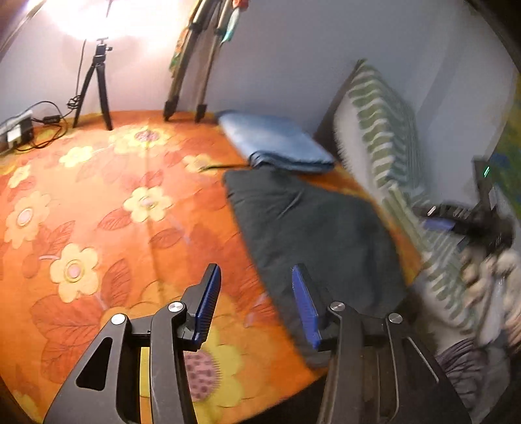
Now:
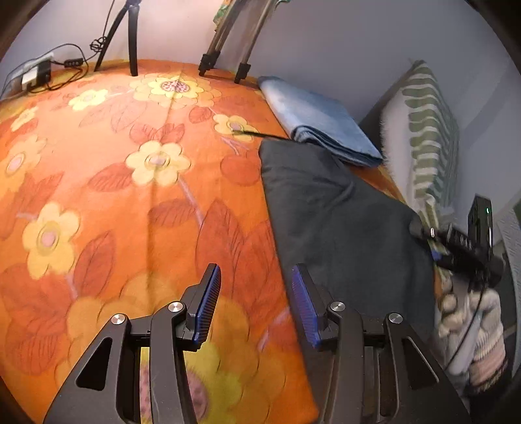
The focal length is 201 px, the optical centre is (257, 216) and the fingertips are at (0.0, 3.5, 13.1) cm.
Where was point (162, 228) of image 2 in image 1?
[161, 250]
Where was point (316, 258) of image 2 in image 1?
[276, 254]
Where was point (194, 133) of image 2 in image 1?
[171, 176]
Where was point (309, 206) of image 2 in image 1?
[266, 216]
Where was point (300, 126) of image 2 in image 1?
[254, 152]
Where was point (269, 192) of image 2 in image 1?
[235, 211]
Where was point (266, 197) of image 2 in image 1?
[234, 215]
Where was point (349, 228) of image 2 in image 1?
[301, 226]
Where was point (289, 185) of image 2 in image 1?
[250, 202]
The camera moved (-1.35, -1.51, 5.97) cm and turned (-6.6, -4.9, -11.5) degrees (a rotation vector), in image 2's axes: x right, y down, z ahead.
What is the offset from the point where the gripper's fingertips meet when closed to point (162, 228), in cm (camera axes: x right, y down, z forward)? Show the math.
Match in image 1: (161, 250)
Lens distortion: small
Without the rotation = (161, 250) rotated by (6.6, 4.9, 11.5) degrees = (180, 209)
Shift in y = 209 − 228 = -19 px
Pixels from centre = 209 − 216 = -7 px
Depth = (focal length × move down − pixels from centre × move ahead) ÷ shift = (201 × (-1.51) − (-7) × 5.97) ÷ (-19) = (-303.51 − (-41.79)) ÷ (-19) = -261.72 ÷ (-19) = 13.8 cm
Right of the camera ≈ -7.1 cm
Down from the camera ≈ 0.9 cm
Offset = (right, down, depth) − fingertips = (-7.1, 0.9, 13.8) − (0.0, 3.5, 13.1) = (-7.1, -2.6, 0.7) cm
Between the fingers? no
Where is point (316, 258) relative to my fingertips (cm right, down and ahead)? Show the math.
Match in image 1: (276, 254)
Lens distortion: too large to triangulate
Depth ≈ 16.1 cm
Right of the camera ≈ 4.9 cm
Down from the camera ≈ 3.6 cm
Offset = (right, down, depth) − fingertips = (4.9, 3.6, 16.1) − (0.0, 3.5, 13.1) = (4.9, 0.1, 3.0) cm
Between the fingers? no
